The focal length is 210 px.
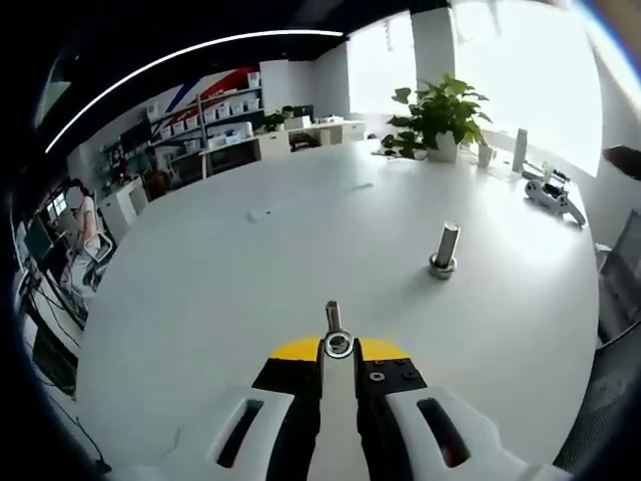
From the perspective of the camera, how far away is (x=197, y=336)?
192 millimetres

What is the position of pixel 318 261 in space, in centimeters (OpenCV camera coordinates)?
(-2.2, 2.4, 29.3)

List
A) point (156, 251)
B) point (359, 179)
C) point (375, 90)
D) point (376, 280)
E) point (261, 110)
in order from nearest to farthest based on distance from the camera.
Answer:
1. point (376, 280)
2. point (156, 251)
3. point (359, 179)
4. point (375, 90)
5. point (261, 110)

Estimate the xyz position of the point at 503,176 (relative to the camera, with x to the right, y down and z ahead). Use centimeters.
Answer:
(67.8, -27.0, 61.8)

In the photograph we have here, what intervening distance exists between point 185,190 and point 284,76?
14.595 ft

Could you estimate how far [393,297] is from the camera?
231 millimetres

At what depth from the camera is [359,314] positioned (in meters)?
0.21

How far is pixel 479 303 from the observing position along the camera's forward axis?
0.669 ft

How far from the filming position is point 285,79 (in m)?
3.52

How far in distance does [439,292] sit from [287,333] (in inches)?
7.04

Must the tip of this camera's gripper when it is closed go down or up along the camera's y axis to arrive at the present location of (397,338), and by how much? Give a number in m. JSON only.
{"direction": "down", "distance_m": 0.042}

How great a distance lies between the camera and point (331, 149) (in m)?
0.97

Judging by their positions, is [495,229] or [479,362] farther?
[495,229]

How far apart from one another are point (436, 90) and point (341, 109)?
385.6 centimetres

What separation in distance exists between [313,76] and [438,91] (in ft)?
15.17

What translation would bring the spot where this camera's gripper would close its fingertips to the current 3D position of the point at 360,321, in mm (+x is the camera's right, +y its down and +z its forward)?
(29, 29, 84)

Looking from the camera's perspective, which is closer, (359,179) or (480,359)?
(480,359)

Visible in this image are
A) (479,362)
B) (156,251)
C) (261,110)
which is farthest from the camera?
(261,110)

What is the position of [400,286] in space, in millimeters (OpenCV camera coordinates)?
(79, 51, 244)

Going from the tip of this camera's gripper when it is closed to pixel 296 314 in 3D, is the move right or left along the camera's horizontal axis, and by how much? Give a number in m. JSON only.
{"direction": "left", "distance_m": 0.039}

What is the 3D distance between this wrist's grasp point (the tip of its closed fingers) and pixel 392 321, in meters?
0.10

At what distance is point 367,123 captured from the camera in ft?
11.07

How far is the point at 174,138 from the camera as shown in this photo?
3070 mm

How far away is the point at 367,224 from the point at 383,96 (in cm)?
350.6

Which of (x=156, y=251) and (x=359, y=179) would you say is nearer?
(x=156, y=251)

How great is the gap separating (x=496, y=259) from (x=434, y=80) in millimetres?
2805

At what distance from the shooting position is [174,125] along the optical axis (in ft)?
9.59
